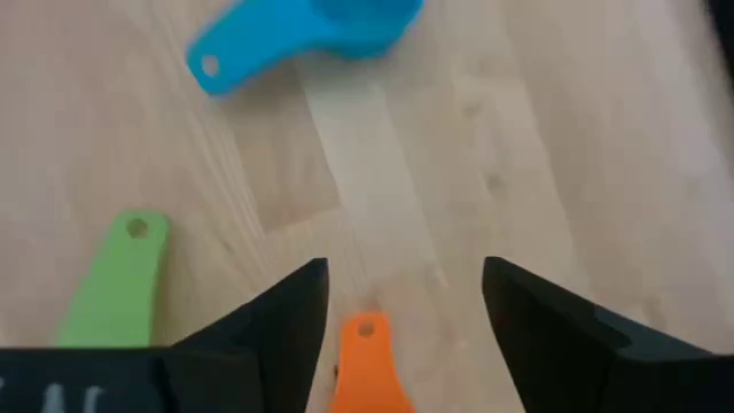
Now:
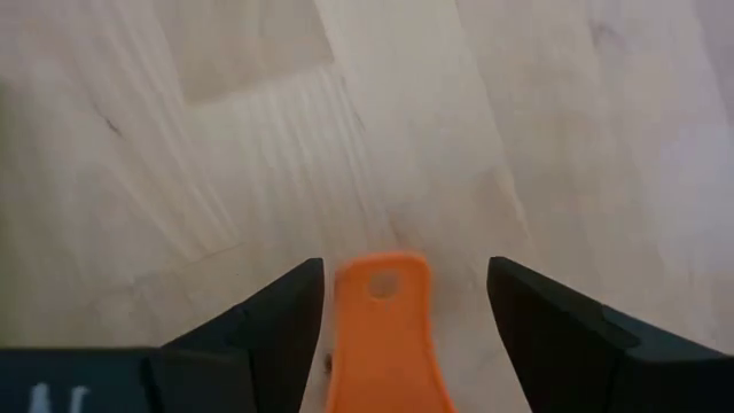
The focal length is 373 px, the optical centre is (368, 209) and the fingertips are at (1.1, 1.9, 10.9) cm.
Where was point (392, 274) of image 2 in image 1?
[371, 324]
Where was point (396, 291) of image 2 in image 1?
[373, 335]
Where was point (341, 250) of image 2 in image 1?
[342, 310]
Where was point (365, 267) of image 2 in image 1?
[356, 320]
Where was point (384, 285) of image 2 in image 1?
[366, 329]
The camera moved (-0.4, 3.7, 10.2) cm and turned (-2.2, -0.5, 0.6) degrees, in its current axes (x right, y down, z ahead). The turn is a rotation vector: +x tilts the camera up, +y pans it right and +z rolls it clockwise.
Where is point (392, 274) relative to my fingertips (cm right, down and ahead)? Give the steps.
Match in image 1: (371, 324)
Lens distortion: small
Corrected for the turn = (371, 324) rotated by (2.2, 0.5, -0.6) degrees = (375, 308)
Parallax in y = 308 - 274 = 34 px
Pixels from centre = 308 - 209 = 99 px
Depth = (focal length * move down - pixels from centre * move ahead) / parallax = (373 * 3.7 - 99 * 10.2) / 34 = (1380.1 - 1009.8) / 34 = 370.3 / 34 = 10.9 cm
Right of the camera = (x - centre x) * depth / focal length = (392 - 368) * 10.9 / 373 = 0.7 cm
Down from the camera = (y - centre y) * depth / focal length = (274 - 209) * 10.9 / 373 = 1.9 cm
Offset = (right, down, depth) - fingertips = (0.7, 1.9, 10.9) - (1.1, 1.9, 10.9) = (-0.4, 0.0, 0.0) cm
Is that point where the fingertips would close? yes
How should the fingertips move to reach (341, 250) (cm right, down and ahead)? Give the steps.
Match in image 1: (342, 310)
Lens distortion: small
Corrected for the turn = (342, 310) rotated by (2.2, 0.5, -0.6) degrees = (346, 295)
Parallax in y = 295 - 250 = 45 px
Pixels from centre = 295 - 209 = 86 px
Depth = (focal length * move down - pixels from centre * move ahead) / parallax = (373 * 3.7 - 86 * 10.2) / 45 = (1380.1 - 877.2) / 45 = 502.9 / 45 = 11.2 cm
Right of the camera = (x - centre x) * depth / focal length = (341 - 368) * 11.2 / 373 = -0.8 cm
Down from the camera = (y - centre y) * depth / focal length = (250 - 209) * 11.2 / 373 = 1.2 cm
Offset = (right, down, depth) - fingertips = (-0.8, 1.2, 11.2) - (1.1, 1.9, 10.9) = (-1.9, -0.7, 0.3) cm
Is that point where the fingertips would close? yes
